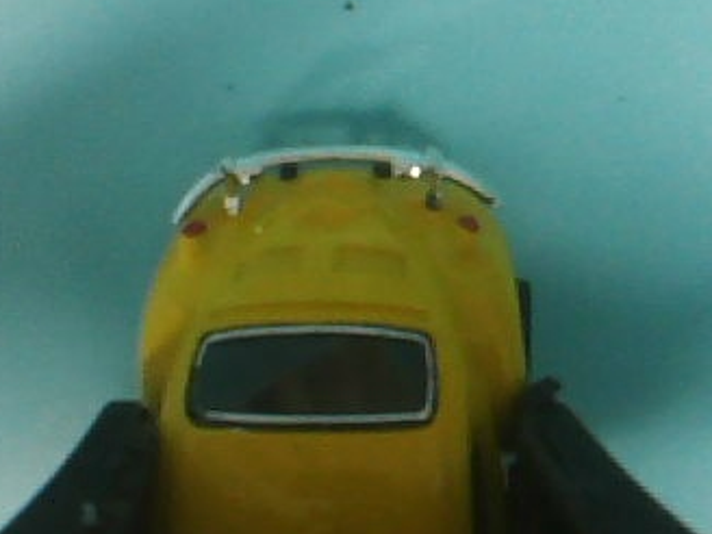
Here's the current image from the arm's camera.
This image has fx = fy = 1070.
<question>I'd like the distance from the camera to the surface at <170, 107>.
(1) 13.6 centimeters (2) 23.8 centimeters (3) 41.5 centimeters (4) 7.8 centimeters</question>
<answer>(1)</answer>
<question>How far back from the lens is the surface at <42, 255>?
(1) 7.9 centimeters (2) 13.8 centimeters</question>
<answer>(2)</answer>
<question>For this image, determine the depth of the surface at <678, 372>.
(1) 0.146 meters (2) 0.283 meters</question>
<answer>(1)</answer>
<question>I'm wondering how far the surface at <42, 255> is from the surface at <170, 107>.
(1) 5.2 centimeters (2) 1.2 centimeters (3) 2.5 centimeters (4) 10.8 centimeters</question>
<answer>(3)</answer>
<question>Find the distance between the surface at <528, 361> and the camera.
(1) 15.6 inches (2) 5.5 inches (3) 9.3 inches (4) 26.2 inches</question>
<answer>(2)</answer>
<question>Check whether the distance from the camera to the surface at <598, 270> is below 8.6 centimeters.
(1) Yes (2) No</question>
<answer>(2)</answer>
